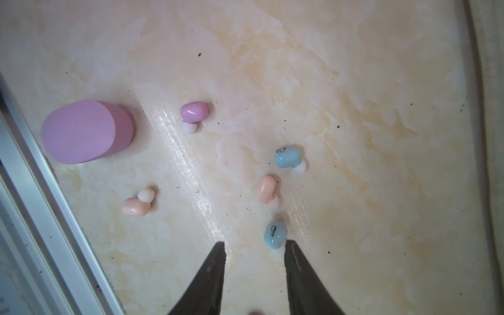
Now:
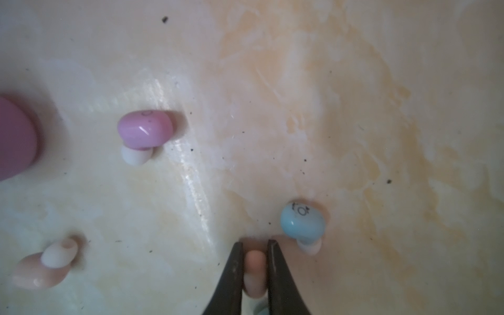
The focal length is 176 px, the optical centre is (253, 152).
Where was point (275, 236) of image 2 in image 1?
[273, 172]
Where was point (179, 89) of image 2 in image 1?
[209, 89]
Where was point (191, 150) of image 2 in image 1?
[218, 123]
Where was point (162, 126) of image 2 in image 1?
[203, 108]
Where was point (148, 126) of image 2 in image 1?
[196, 108]
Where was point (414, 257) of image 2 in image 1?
[365, 175]
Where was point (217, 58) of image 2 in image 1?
[228, 70]
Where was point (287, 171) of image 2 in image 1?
[275, 128]
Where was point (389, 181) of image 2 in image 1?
[338, 126]
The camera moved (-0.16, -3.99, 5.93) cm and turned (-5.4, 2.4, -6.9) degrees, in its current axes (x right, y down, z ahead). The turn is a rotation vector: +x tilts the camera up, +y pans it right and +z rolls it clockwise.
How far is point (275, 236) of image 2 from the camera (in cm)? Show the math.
Match in image 1: (273, 172)
Lens distortion: small
Without the rotation = (273, 172) rotated by (5.4, -2.4, 6.9) degrees = (264, 157)
Disparity in y = 157 - 236 = -79 px
Pixels from centre = 157 - 152 = 5 px
Depth = (focal length · move down - pixels from centre · move ahead) / disparity = (176 · (-3.99) - 5 · 5.93) / (-79) = (-702.24 - 29.65) / (-79) = -731.89 / (-79) = 9.3 cm
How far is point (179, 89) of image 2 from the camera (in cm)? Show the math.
Match in image 1: (209, 89)
Lens distortion: small
Without the rotation = (209, 89) rotated by (5.4, -2.4, 6.9) degrees = (208, 63)
Disparity in x = 208 - 179 = 29 px
Pixels from centre = 208 - 253 = -45 px
Depth = (focal length · move right - pixels from centre · move ahead) / disparity = (176 · (-0.16) - (-45) · 5.93) / 29 = (-28.16 - (-266.85)) / 29 = 238.69 / 29 = 8.2 cm
